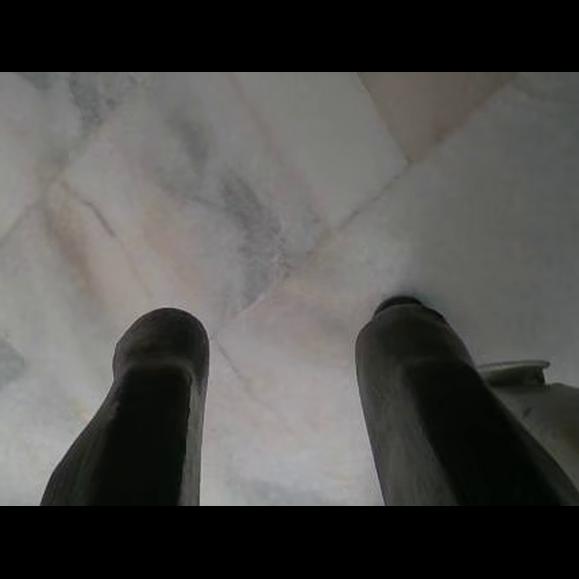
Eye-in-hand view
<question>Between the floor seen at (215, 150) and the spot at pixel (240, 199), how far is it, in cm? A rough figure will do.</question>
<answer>6cm</answer>
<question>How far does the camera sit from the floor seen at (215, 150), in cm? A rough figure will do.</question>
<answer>63cm</answer>
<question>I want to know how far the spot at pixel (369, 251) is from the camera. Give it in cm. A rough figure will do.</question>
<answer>62cm</answer>
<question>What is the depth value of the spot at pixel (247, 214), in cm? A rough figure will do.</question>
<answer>63cm</answer>
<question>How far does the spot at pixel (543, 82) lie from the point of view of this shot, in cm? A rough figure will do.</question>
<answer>60cm</answer>
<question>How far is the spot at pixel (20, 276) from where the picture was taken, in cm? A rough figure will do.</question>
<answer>64cm</answer>
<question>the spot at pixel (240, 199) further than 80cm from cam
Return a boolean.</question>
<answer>false</answer>
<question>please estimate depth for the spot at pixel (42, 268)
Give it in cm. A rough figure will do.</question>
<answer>64cm</answer>
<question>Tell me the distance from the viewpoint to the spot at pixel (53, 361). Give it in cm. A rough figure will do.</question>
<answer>65cm</answer>
